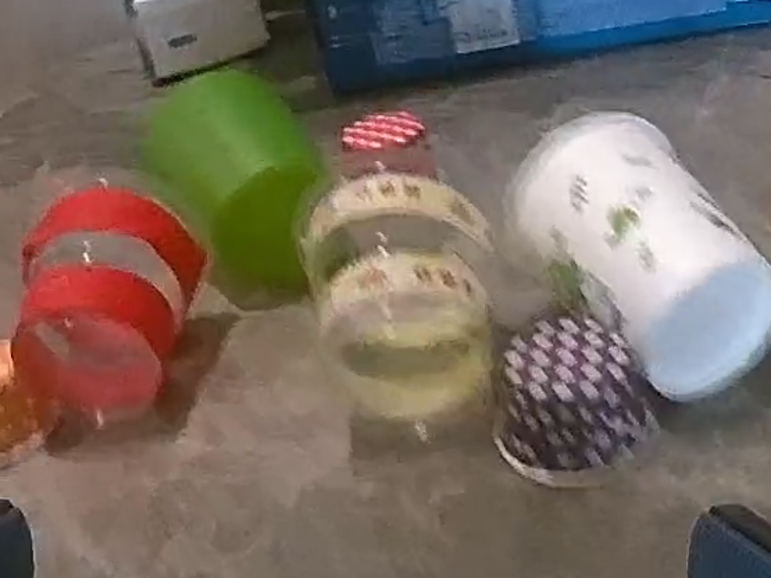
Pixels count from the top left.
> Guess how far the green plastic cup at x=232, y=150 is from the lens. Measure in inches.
~15.7 inches
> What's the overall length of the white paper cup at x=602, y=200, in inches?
~3.8 inches
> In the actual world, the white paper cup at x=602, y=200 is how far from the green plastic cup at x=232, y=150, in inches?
~6.1 inches
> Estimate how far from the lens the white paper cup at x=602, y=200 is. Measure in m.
~0.307 meters
